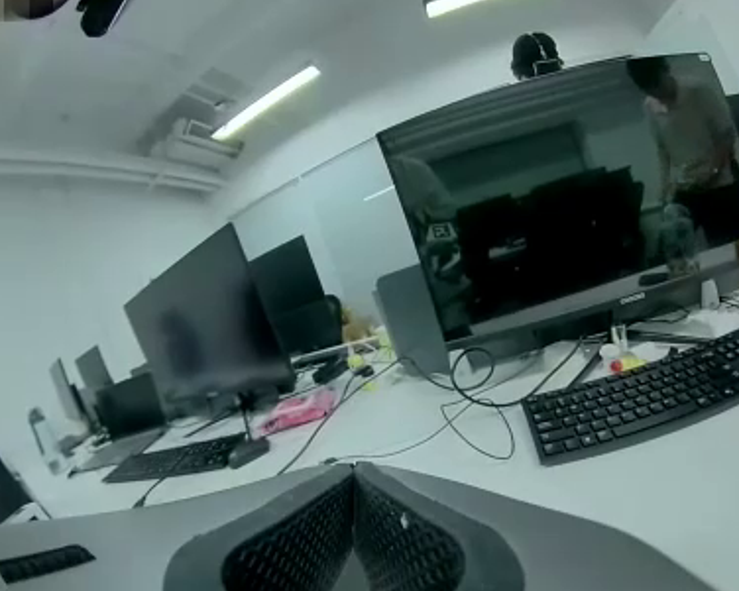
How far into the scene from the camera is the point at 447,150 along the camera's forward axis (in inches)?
16.17

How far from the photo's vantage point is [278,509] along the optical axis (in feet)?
0.223

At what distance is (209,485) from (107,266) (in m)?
3.025

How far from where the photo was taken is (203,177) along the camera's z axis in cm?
317.7

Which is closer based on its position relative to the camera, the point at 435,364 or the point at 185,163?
the point at 435,364

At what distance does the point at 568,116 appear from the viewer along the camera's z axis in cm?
35.5

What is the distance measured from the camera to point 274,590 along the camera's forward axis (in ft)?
0.180

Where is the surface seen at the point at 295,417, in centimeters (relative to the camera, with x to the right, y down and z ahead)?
(-15.8, 26.2, 59.5)

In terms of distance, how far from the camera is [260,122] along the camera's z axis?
10.362 feet

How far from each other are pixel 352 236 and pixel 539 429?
2.925 meters

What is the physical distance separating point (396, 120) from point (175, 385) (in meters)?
2.956

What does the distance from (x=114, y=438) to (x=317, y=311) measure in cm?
101.4

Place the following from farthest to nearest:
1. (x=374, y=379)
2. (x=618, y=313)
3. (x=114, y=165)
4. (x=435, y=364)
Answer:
1. (x=114, y=165)
2. (x=374, y=379)
3. (x=435, y=364)
4. (x=618, y=313)

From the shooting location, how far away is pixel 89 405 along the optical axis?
1.133m

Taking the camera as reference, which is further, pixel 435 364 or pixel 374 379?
pixel 374 379

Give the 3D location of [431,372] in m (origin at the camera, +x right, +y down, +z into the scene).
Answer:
(0.134, 0.164, 0.619)

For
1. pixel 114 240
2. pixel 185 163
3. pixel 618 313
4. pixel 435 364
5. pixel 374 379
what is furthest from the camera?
pixel 185 163

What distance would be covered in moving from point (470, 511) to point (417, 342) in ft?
1.823

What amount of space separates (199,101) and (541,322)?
3.758 metres

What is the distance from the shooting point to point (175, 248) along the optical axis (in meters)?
3.076

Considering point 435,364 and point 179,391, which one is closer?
point 435,364

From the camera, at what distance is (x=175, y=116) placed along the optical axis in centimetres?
269.2

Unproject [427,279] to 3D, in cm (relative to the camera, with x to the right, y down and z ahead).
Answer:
(8.9, -2.5, 45.4)
